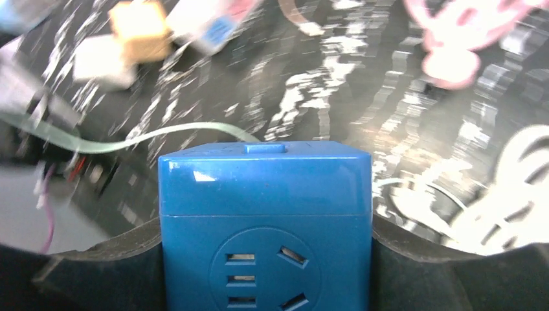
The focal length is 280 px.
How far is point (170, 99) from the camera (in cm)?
42.0
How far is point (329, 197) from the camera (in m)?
0.08
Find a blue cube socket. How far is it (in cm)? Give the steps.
Position in the image: (265, 203)
Edge pixels: (161, 226), (371, 226)
Size in pixels = 371 - 161 = 210 px
Actual size ≈ 6.0 cm
Depth = focal length * actual size / size in pixels = 280 * 6.0 / 210 = 8.0 cm
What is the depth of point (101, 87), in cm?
46.9
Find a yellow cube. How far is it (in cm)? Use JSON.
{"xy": [138, 16], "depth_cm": 37.7}
